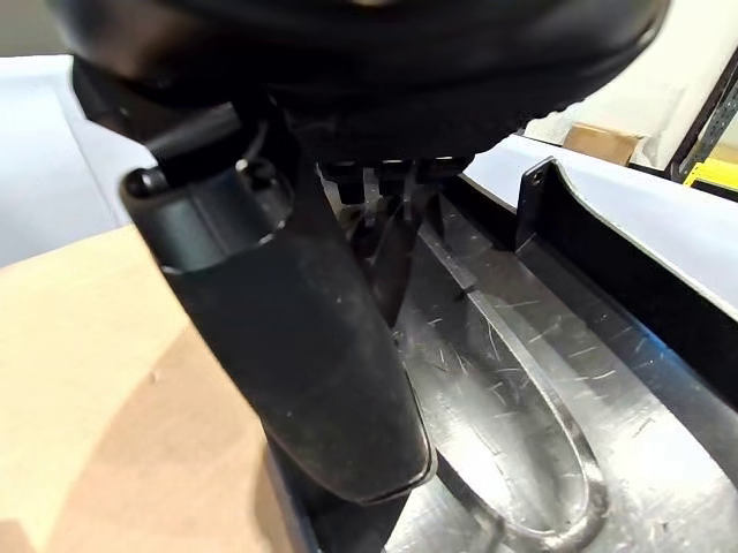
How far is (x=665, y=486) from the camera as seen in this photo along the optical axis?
101 mm

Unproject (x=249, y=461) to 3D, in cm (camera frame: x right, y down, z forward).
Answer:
(-3.8, 5.6, 11.0)

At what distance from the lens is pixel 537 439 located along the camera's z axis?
0.11 meters

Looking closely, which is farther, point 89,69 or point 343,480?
point 343,480

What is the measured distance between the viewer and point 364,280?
6.7 centimetres

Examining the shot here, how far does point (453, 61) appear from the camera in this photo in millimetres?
50

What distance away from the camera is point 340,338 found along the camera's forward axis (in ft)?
0.20

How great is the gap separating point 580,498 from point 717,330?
2.71 inches

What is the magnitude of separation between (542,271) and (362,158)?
9.5 cm

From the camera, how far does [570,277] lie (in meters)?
0.13

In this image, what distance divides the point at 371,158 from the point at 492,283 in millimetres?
80

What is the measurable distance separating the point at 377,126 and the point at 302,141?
1.5 centimetres

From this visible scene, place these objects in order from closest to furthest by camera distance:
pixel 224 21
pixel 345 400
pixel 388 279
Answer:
1. pixel 224 21
2. pixel 345 400
3. pixel 388 279

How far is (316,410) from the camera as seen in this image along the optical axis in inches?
2.58

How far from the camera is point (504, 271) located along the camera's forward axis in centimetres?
13.5

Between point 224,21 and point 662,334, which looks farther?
point 662,334

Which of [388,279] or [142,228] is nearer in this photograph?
[142,228]

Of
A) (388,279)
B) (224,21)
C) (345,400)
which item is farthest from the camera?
(388,279)

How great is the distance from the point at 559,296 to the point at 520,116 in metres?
0.09

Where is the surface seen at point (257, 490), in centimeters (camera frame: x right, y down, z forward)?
(-3.3, 6.2, 10.4)

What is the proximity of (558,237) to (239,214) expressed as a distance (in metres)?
0.13

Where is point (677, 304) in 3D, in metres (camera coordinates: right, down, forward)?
(0.104, 0.007, 0.116)

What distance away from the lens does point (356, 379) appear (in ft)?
0.21
